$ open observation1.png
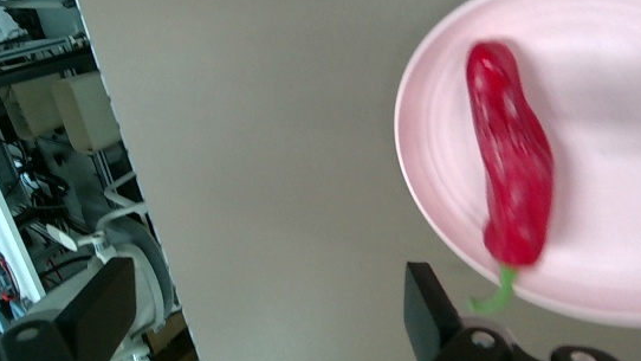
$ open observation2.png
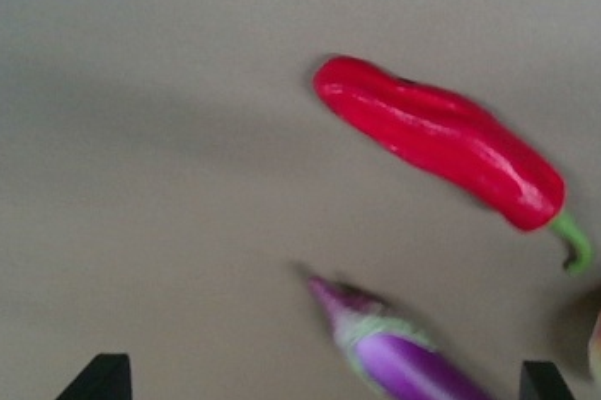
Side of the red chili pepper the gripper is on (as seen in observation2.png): left
